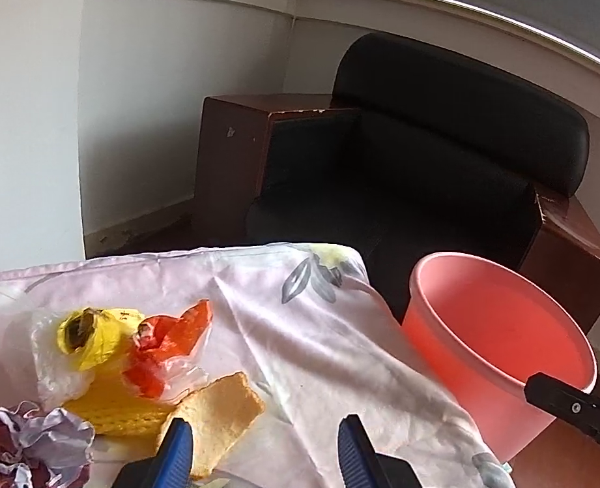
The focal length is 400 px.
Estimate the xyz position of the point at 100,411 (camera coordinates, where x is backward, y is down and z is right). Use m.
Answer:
(-0.200, 0.095, -0.117)

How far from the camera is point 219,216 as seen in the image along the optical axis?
93.7 centimetres

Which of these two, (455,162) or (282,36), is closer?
(455,162)

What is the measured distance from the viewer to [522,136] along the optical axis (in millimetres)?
1001

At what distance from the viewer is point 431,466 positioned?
23.0 centimetres

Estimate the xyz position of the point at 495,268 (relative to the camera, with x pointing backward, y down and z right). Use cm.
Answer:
(-45.1, 2.0, 23.9)

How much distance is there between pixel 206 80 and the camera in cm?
127.8

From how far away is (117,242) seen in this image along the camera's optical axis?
1200 millimetres

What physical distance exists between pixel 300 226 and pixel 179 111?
28.23 inches

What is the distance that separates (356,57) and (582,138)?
725 millimetres

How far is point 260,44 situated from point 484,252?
1.084 metres

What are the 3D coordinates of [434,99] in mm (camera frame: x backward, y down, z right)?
(-1105, -444, 399)

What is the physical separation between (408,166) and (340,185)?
228 millimetres

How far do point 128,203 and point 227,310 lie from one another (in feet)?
3.466

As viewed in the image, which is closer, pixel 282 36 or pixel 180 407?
pixel 180 407

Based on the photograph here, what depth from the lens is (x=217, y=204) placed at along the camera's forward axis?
0.927 m

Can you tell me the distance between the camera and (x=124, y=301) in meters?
0.307

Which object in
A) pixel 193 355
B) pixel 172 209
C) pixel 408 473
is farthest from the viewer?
pixel 172 209

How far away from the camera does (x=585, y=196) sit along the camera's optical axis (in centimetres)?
108.5

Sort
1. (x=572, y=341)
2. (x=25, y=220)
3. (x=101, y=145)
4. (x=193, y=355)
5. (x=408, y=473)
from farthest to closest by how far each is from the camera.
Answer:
(x=101, y=145) → (x=25, y=220) → (x=572, y=341) → (x=193, y=355) → (x=408, y=473)

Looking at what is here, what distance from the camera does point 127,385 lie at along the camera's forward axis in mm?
194

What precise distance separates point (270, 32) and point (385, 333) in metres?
1.413

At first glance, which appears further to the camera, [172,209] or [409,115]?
[172,209]
